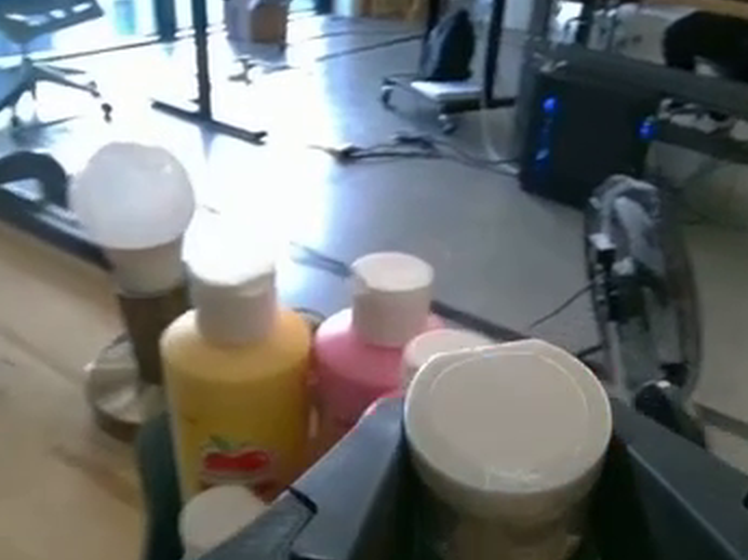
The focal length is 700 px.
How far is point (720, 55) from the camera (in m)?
2.895
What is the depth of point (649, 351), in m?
1.571
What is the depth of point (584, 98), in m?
2.744
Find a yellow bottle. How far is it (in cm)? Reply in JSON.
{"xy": [238, 344], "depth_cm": 22.8}
